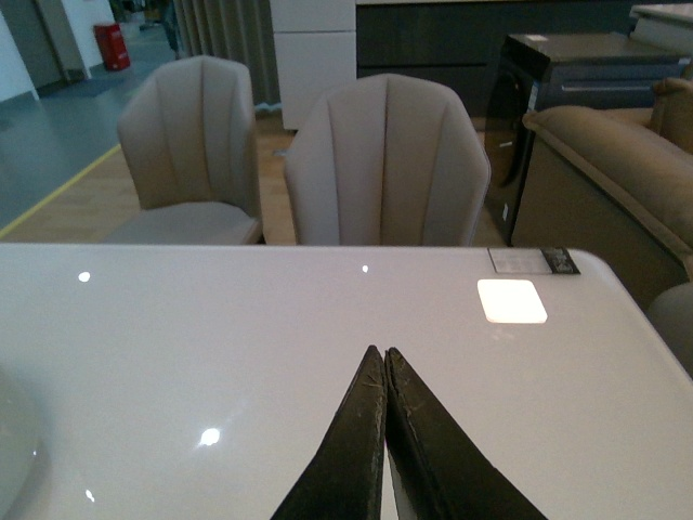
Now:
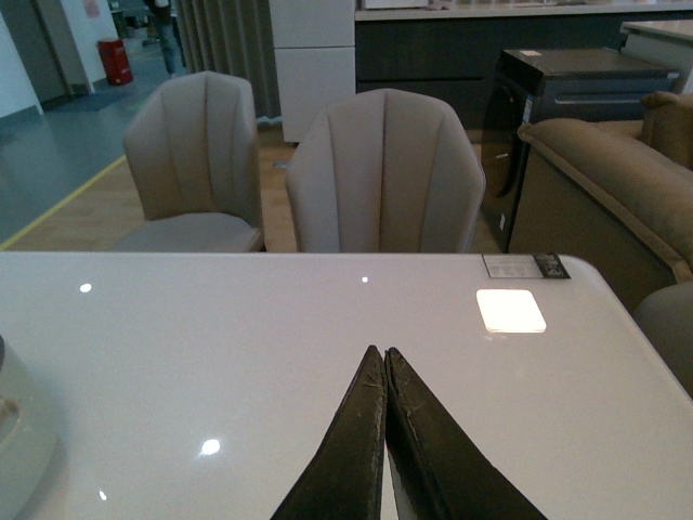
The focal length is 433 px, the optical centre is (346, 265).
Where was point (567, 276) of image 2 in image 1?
[577, 272]
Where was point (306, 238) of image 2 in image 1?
[305, 229]
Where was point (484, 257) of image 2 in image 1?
[490, 251]
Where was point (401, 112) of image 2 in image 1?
[403, 98]
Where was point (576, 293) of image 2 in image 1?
[586, 289]
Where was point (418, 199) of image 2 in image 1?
[421, 189]
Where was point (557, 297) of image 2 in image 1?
[566, 294]
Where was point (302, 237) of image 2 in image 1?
[301, 227]
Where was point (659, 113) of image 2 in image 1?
[670, 100]
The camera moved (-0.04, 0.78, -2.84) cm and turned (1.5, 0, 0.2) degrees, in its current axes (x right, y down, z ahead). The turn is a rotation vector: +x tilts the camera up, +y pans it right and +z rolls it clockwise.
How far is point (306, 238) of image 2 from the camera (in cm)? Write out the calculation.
Match in image 1: (305, 229)
Lens distortion: small
With the camera's turn undone = (305, 229) rotated by (-1.5, 0, -0.2) degrees = (305, 241)
Disparity in y = 241 − 238 = 3 px, too small to triangulate
Depth by eye ≈ 102.6 cm
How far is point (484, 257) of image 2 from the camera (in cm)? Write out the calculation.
Match in image 1: (490, 251)
Lens distortion: small
With the camera's turn undone = (490, 251) rotated by (-1.5, 0, -0.2) degrees = (490, 262)
Disparity in x = 490 − 484 = 6 px, too small to triangulate
Depth by eye ≈ 82.1 cm
